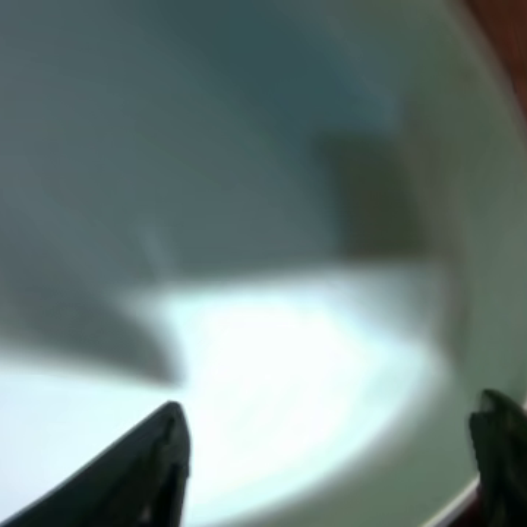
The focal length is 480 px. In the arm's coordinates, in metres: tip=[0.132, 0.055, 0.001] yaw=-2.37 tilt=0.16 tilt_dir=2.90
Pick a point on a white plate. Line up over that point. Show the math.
White plate: at (107, 218)
Going straight down, the gripper lands at: (312, 377)
Gap right in the picture: about -0.036 m
Gap up in the picture: about 0.042 m
Picture right, in the arm's axes = (cos(yaw), sin(yaw)) = (cos(-2.37), sin(-2.37)) = (-0.717, -0.697)
Picture up, in the arm's axes = (-sin(yaw), cos(yaw)) = (0.697, -0.717)
Move = gap right * picture right + gap up * picture up = -0.036 * (-0.717, -0.697) + 0.042 * (0.697, -0.717) = (0.055, -0.005) m
Goal = tip + move = (0.132, 0.055) + (0.055, -0.005) = (0.187, 0.050) m
Length of the move = sqrt(0.055^2 + (-0.005)^2) = 0.055 m
Already lined up (within 0.02 m)? 0.055 >= 0.02, so no
